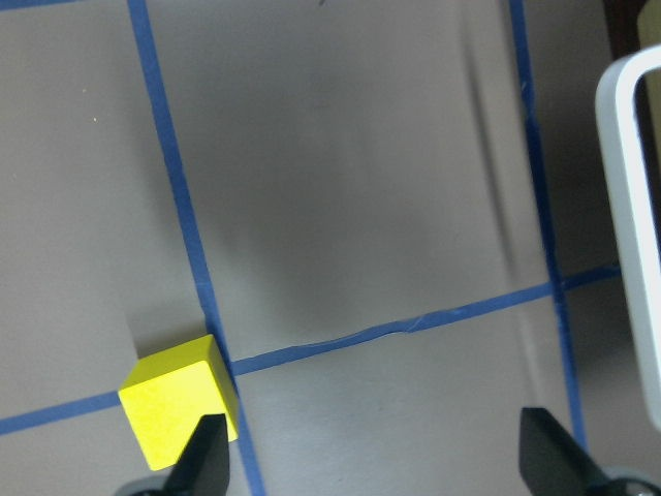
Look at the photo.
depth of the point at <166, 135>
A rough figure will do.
Looks like 29cm.
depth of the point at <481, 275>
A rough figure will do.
Looks like 34cm.
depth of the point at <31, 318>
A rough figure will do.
Looks like 29cm.
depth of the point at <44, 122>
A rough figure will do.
Looks like 28cm.
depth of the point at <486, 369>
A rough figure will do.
Looks like 35cm.
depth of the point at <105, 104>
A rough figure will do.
Looks like 28cm.
